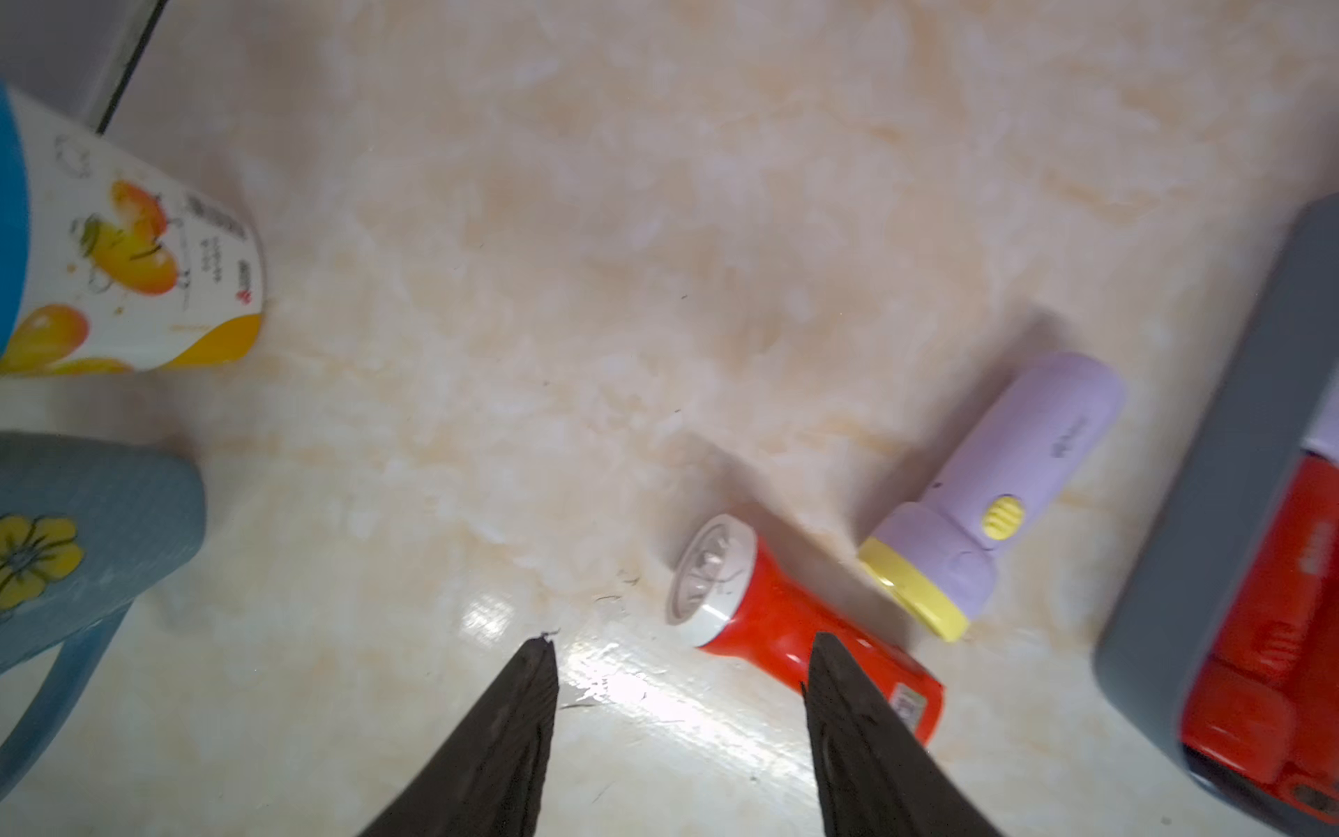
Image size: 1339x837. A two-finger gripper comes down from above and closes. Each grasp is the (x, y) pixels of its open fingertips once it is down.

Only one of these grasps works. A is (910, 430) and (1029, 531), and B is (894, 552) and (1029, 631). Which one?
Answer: A

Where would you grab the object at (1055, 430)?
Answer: [[914, 411], [1036, 538]]

